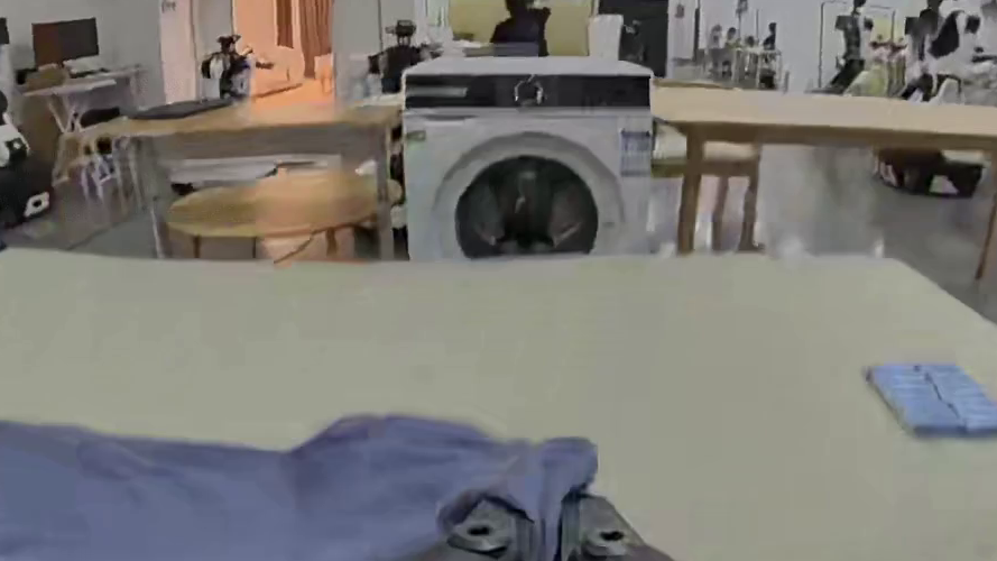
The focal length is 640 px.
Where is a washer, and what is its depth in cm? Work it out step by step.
Position in the image: (524, 153)
Opposite edges: (403, 157), (651, 157)
Span in the image = 651 - 403 = 248 px
Physical span: about 58.7 cm
Depth = focal length * physical span / span in the image = 640 * 58.7 / 248 = 151.5 cm
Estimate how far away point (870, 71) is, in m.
5.83
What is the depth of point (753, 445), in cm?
54.8
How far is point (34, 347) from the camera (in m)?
0.66
